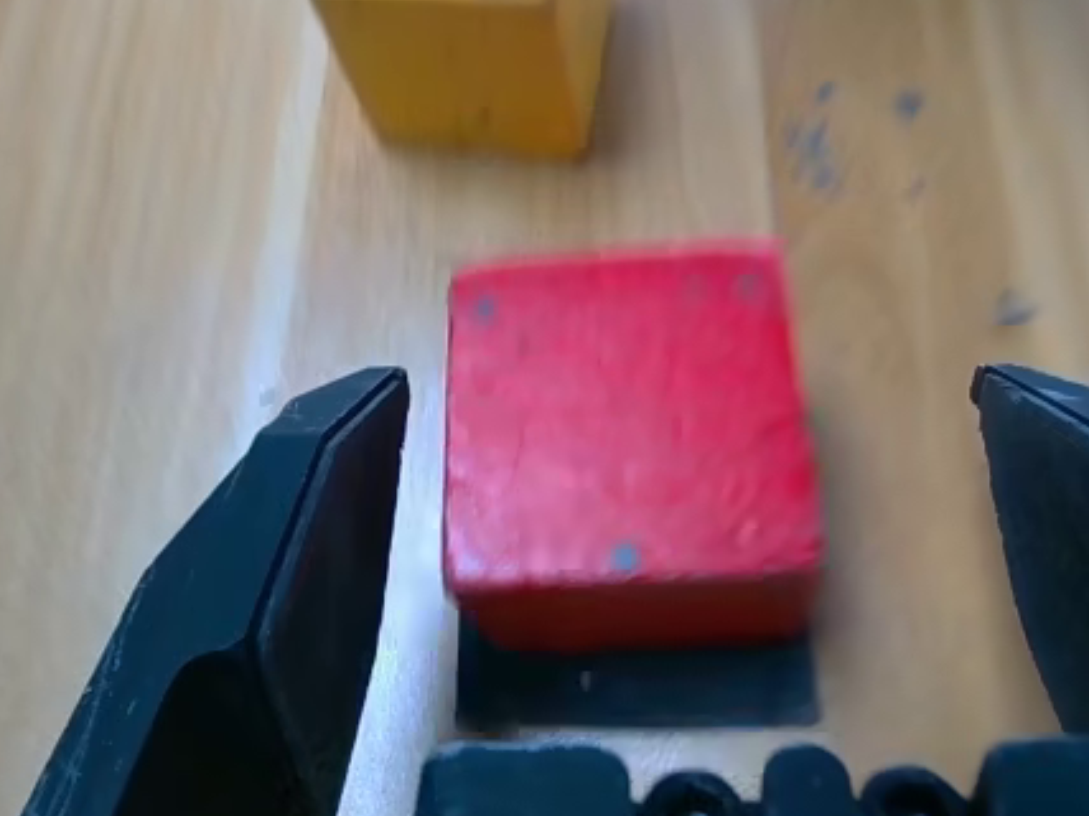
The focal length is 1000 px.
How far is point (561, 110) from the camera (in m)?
0.16
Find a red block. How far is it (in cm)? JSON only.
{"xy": [632, 494], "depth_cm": 10.4}
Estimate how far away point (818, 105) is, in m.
0.17
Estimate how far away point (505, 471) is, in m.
0.11
